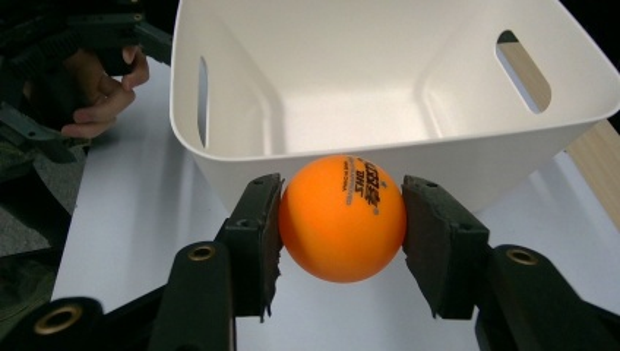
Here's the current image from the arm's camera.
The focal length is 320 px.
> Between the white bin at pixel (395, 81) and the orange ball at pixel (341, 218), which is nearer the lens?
the orange ball
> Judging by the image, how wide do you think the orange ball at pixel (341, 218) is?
around 0.033 meters
